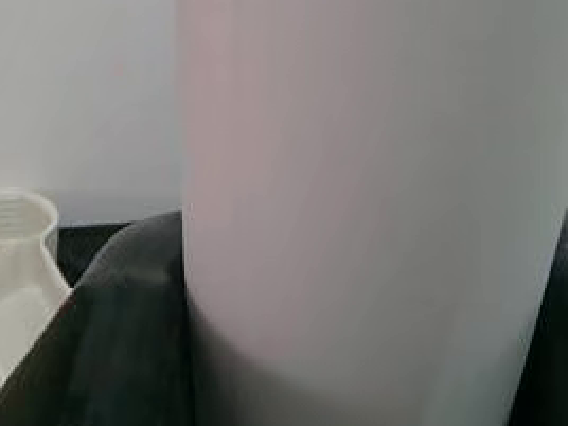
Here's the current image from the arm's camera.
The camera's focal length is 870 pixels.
Input: Tell me how far into the scene the upright leg located at (401,102) sits, measured from the camera.
Output: 5.9 cm
Input: Give the depth of the spot at (263,145) relative to the camera.
Output: 6.2 cm
Input: Please compute the straight-line distance between the upright leg located at (401,102) and the spot at (475,20).
Output: 0.7 cm
Input: Length of the straight line joining the spot at (435,151) and the spot at (263,145)?
Output: 1.2 cm
